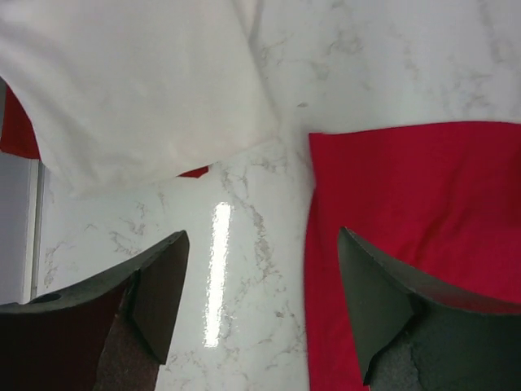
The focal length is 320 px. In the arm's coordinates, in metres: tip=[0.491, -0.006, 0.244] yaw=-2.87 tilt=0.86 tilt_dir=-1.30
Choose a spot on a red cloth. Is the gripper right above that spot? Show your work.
Red cloth: pixel (429, 191)
Spot straight below the gripper: (264, 209)
Error right in the image ≈ 0.191 m
Error up in the image ≈ 0.019 m
Image right, in the arm's axes = (cos(yaw), sin(yaw)) = (cos(-2.87), sin(-2.87)) = (-0.963, -0.268)
Image up, in the arm's axes = (-sin(yaw), cos(yaw)) = (0.268, -0.963)
Move = error right * image right + error up * image up = 0.191 * (-0.963, -0.268) + 0.019 * (0.268, -0.963) = (-0.179, -0.069) m
Goal = tip + move = (0.491, -0.006) + (-0.179, -0.069) = (0.312, -0.075) m
Length of the move = sqrt((-0.179)^2 + (-0.069)^2) = 0.192 m
Lined up (within 0.02 m)? 0.192 >= 0.02, so no
